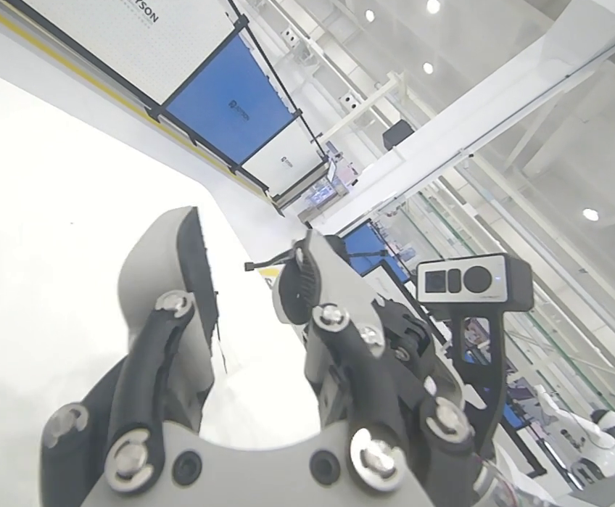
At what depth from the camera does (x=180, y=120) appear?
102.24 inches

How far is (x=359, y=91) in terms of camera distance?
16.211ft

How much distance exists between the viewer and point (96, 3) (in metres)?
1.633

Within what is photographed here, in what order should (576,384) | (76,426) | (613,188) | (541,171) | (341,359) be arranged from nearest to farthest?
(76,426) < (341,359) < (613,188) < (541,171) < (576,384)

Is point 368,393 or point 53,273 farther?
point 53,273

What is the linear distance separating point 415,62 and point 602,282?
3476 mm

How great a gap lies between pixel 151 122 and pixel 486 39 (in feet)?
11.256

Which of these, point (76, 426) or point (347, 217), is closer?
point (76, 426)

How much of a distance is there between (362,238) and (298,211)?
43.40 inches

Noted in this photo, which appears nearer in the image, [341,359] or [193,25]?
[341,359]

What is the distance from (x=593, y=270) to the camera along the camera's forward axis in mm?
4450

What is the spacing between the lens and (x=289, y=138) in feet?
12.005

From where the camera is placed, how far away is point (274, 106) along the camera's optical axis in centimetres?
304.7

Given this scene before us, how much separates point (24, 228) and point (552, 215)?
5.460 m

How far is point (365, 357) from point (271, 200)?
4.381 m

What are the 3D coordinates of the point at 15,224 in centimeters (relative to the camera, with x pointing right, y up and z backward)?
(-25.7, 2.5, -25.3)

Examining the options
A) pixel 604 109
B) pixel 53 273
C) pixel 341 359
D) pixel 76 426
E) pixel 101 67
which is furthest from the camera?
pixel 604 109

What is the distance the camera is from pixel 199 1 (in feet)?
6.341

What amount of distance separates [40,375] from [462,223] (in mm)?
5593

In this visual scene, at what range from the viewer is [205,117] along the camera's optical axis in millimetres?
2719

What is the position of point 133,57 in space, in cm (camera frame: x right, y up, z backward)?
(-115.2, 130.6, -197.6)

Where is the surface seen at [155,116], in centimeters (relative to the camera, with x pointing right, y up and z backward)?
(-121.4, 110.2, -244.9)

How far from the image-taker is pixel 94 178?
391mm
